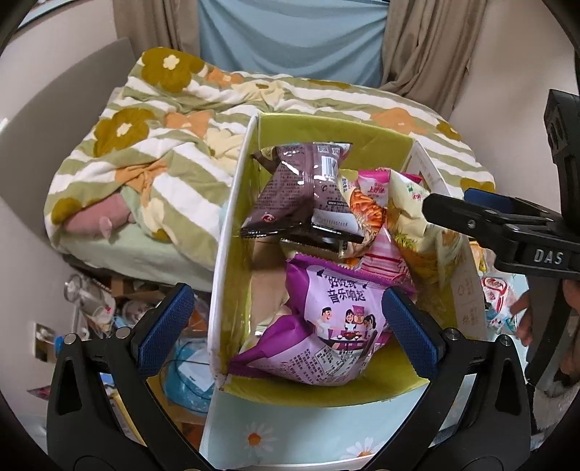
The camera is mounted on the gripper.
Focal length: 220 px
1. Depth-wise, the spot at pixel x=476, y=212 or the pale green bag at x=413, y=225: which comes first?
The spot at pixel x=476, y=212 is nearer the lens.
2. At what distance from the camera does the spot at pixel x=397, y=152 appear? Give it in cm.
I'd estimate 30.6 centimetres.
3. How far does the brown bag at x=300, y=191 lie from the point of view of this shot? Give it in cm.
18.4 centimetres.
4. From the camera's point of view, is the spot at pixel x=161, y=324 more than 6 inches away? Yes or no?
no
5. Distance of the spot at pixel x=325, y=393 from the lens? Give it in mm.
About 124 millimetres from the camera.
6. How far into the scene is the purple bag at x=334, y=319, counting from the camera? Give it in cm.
11.7 centimetres.
